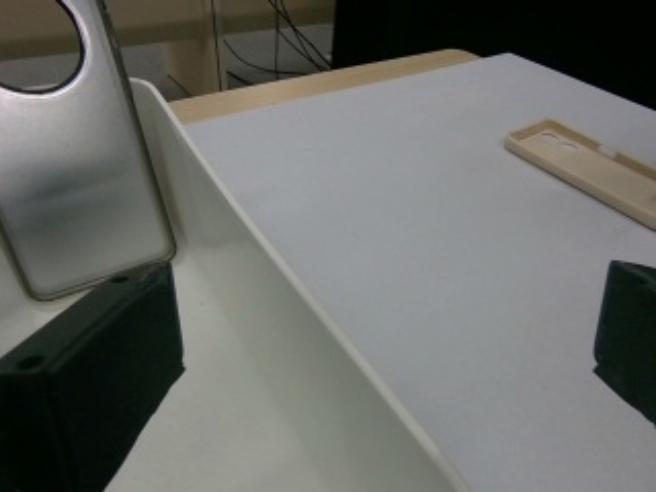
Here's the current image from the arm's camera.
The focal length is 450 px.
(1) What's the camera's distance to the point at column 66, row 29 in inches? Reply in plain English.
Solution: The camera is 55.0 inches from the point at column 66, row 29.
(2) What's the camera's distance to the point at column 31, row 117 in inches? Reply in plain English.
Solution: The camera is 8.9 inches from the point at column 31, row 117.
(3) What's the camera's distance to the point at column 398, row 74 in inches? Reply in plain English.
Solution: The camera is 23.5 inches from the point at column 398, row 74.
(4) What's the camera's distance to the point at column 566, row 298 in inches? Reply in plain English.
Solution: The camera is 10.9 inches from the point at column 566, row 298.
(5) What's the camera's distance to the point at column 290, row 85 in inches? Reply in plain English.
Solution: The camera is 21.5 inches from the point at column 290, row 85.
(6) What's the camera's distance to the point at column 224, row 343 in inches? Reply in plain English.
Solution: The camera is 9.3 inches from the point at column 224, row 343.
